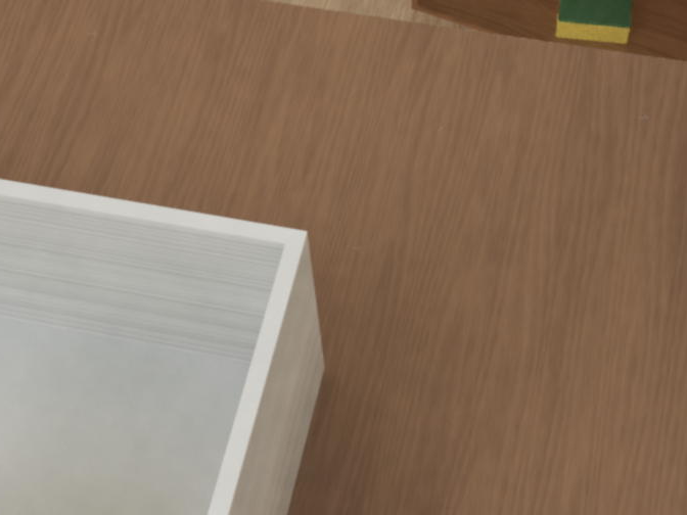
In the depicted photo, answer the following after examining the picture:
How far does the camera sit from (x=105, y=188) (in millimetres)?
661

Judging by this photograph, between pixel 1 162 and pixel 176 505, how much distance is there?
21.2cm

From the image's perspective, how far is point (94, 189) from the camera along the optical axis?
26.04 inches

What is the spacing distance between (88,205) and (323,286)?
0.150 meters

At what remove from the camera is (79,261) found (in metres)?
0.552

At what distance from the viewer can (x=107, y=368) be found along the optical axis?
607 mm

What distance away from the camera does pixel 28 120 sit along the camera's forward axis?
68.5cm

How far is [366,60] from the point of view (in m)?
0.696

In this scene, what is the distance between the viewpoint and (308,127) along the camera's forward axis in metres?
0.675

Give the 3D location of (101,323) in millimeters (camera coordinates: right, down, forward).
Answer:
(-111, 30, 602)

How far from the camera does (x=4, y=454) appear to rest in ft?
1.927

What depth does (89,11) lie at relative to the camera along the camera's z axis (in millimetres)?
721

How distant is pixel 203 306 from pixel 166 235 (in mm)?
56

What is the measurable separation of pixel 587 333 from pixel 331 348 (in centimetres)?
11.9

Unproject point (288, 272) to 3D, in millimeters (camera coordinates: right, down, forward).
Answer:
(-21, 6, 493)

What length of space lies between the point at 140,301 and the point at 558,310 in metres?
0.194

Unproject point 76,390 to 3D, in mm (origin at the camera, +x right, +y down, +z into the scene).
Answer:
(-123, 61, 602)

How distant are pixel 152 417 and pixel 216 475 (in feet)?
0.136
